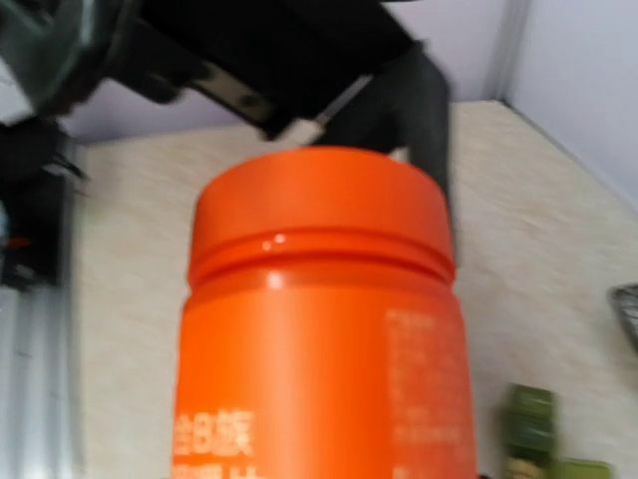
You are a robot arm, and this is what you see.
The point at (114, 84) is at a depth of 0.69 m.
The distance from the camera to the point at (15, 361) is 0.40 m.
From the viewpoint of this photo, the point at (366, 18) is 0.15 m away.
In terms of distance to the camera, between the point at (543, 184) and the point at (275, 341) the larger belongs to the point at (543, 184).
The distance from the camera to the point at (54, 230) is 0.52 m.
